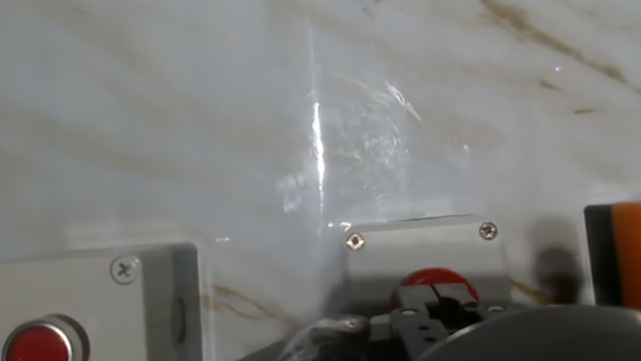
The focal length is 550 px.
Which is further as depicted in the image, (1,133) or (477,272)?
(1,133)

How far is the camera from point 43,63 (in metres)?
0.322

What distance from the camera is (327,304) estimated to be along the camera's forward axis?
306mm

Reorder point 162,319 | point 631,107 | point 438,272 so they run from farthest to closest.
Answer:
point 631,107, point 162,319, point 438,272

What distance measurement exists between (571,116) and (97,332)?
0.861 ft

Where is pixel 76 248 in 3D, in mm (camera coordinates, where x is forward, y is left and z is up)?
(314, 137, -38)

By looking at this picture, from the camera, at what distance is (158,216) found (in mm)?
314

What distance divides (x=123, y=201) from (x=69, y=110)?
0.061 m

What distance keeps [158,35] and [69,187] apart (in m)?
0.100

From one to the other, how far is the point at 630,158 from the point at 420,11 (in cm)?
14.4

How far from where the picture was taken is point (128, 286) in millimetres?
228

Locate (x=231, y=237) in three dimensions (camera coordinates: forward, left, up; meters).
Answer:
(0.311, 0.050, -0.032)

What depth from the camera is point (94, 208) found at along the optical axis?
315mm

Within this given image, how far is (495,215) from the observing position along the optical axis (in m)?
0.305

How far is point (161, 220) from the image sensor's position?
31.3 centimetres

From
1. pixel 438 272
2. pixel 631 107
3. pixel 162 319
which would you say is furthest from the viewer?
pixel 631 107

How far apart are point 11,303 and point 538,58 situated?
286 millimetres

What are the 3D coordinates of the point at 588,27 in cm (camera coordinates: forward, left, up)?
(30.8, -15.1, 8.7)

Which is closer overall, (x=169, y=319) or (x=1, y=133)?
(x=169, y=319)

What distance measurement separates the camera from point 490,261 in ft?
0.776

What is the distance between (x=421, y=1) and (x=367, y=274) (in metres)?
0.166

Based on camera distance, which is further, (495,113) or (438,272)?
(495,113)

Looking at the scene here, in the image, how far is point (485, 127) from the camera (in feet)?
1.010
